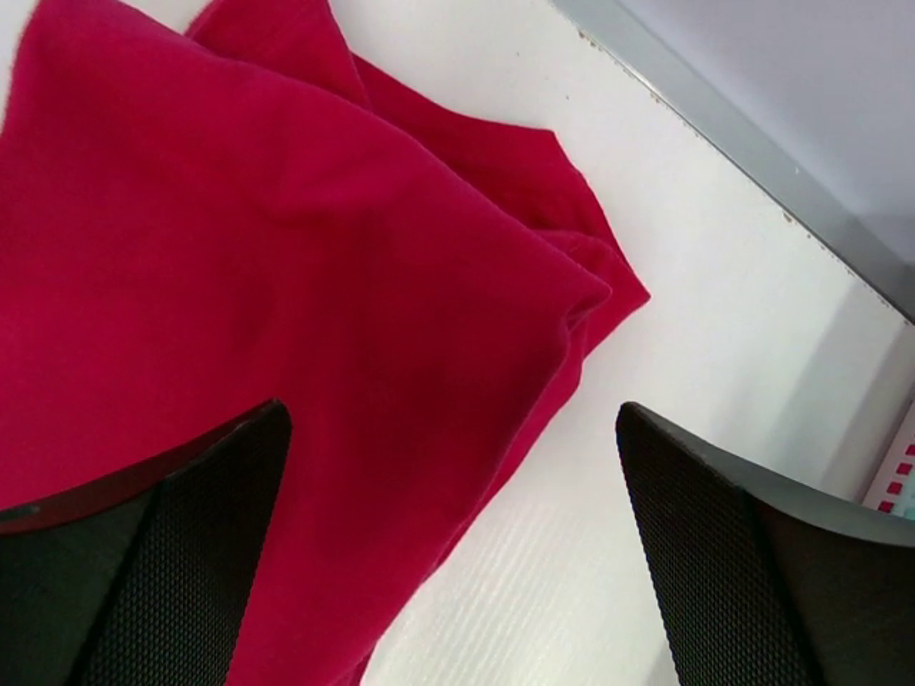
In the photo, does the red cloth at pixel (233, 235) appear to the left of the hand? (yes/no) Yes
If we only count the gripper's forward direction, how far is the red cloth at pixel (233, 235) from the fingertips? The fingertips would come level with the red cloth at pixel (233, 235) after a forward move of 5.2 cm.
